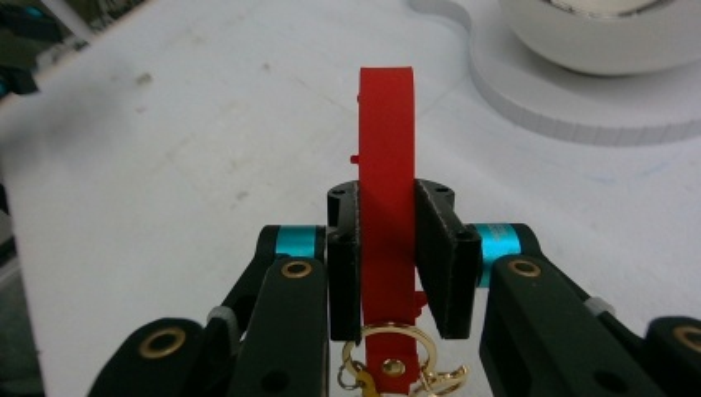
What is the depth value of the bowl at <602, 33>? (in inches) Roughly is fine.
Depth: 6in.
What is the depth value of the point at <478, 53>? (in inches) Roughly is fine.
Depth: 10in.
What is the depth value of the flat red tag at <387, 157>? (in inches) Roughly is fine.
Depth: 4in.
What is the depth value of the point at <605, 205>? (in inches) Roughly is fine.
Depth: 7in.
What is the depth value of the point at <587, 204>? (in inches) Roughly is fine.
Depth: 7in.
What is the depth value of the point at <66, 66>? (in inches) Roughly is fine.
Depth: 18in.
